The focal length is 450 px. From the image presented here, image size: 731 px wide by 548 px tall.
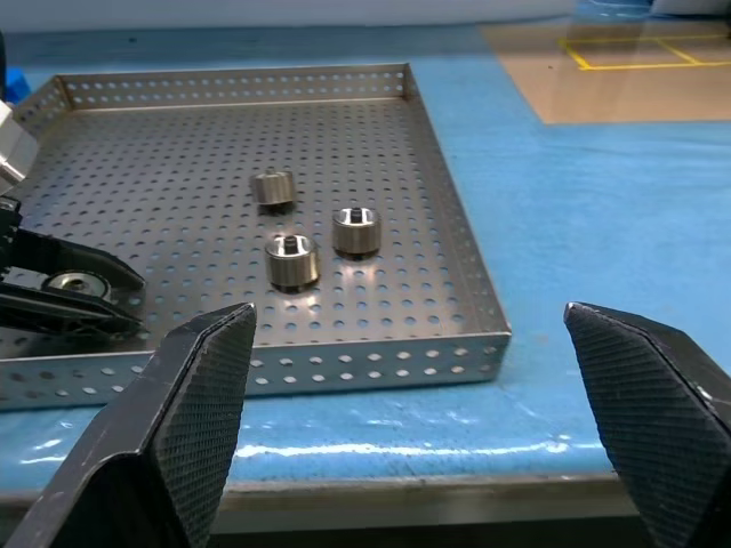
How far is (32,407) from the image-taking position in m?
0.231

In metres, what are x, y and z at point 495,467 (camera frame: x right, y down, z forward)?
(0.067, 0.091, 0.213)

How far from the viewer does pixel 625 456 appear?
0.263 ft

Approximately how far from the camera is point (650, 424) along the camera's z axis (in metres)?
0.073

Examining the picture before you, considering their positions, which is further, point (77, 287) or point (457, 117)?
point (457, 117)

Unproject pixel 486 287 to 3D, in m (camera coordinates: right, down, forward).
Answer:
(0.074, 0.006, 0.254)

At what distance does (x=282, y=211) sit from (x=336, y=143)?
0.403 ft

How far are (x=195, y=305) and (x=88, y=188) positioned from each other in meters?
0.193

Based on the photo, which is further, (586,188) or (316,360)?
(586,188)

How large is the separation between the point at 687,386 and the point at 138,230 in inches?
14.11

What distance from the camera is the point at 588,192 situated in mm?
378

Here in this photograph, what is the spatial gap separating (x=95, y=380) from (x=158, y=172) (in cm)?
24.6

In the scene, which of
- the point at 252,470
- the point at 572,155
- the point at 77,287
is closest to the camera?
the point at 252,470

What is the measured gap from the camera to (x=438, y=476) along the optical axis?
21.1 cm

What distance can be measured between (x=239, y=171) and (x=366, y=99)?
0.649 ft

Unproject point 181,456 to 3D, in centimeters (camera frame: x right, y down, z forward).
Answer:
(-2.5, 2.6, 6.4)

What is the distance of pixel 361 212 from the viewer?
0.312m

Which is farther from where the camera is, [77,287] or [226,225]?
[226,225]

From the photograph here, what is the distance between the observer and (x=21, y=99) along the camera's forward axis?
0.439 m

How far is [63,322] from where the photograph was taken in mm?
242

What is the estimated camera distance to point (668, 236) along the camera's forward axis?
1.101 ft

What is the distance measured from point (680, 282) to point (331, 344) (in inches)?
9.76

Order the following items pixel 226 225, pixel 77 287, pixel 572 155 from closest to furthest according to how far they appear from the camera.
pixel 77 287, pixel 226 225, pixel 572 155
